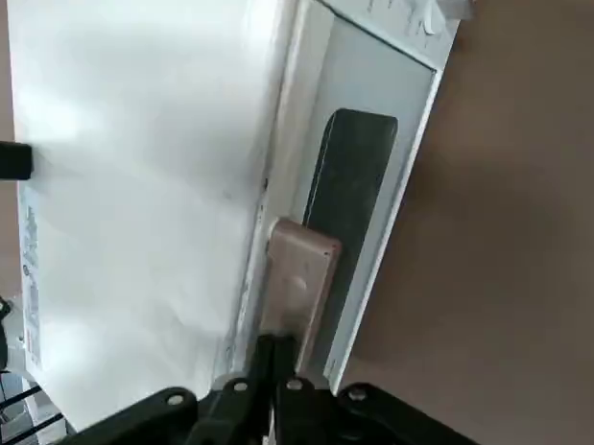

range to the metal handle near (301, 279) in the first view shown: 135 mm
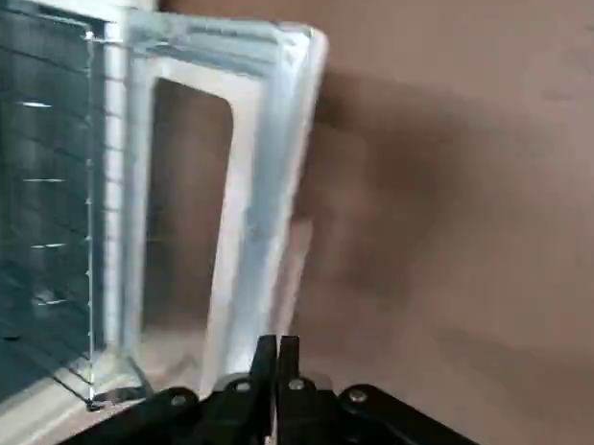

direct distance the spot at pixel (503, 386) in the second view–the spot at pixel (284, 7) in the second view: 241 mm
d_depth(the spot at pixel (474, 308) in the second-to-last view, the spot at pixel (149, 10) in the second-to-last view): 143 mm
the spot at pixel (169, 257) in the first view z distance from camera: 156 mm
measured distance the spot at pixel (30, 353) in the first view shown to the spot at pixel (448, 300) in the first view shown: 323 mm
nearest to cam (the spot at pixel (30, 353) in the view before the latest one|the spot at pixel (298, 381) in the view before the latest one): the spot at pixel (298, 381) in the view before the latest one
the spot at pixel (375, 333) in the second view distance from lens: 228 mm
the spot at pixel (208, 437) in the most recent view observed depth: 79 mm
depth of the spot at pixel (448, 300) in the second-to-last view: 293 mm
